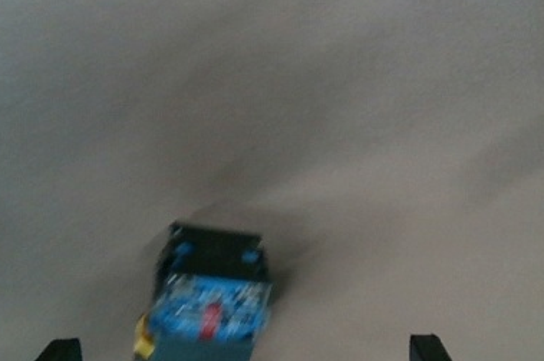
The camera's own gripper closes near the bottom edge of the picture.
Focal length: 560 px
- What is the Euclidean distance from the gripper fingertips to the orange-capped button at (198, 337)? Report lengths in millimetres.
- Estimated at 22 mm.
